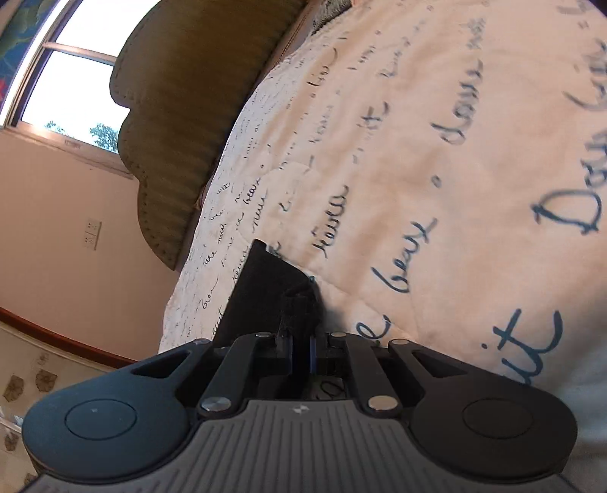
Range to point (72,367)? 1213 mm
Estimate the real-world distance between point (170,124) and the padded olive headboard @ (197,95). 203 mm
